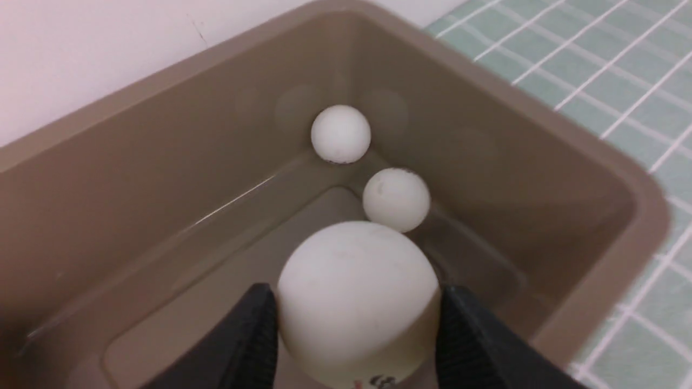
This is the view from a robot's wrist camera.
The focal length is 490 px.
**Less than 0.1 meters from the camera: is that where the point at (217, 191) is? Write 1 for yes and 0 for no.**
0

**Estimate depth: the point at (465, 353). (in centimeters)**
9.6 centimeters.

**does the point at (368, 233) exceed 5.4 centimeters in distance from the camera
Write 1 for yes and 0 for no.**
1

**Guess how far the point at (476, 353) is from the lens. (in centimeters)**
The depth is 9.0 centimeters.

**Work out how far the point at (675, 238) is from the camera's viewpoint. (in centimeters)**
It's 32.5 centimeters away.

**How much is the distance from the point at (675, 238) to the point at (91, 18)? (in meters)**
They're about 0.366 meters apart.

